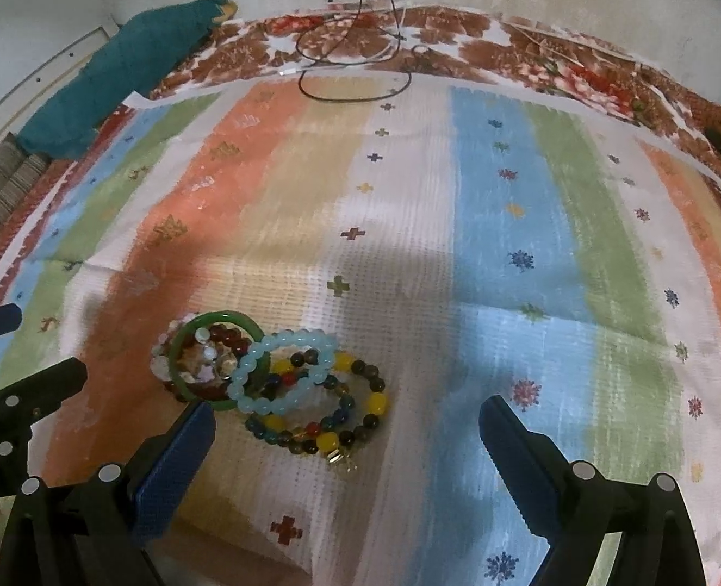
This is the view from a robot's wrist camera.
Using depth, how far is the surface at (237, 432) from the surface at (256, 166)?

282 millimetres

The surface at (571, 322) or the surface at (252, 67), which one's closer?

the surface at (571, 322)

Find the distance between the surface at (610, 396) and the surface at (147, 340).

374 millimetres

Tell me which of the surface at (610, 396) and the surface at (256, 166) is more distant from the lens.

the surface at (256, 166)

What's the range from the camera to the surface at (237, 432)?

202 millimetres

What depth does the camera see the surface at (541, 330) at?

218 millimetres

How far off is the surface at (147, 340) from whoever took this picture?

239 millimetres

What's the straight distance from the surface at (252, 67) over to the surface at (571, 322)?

697 millimetres

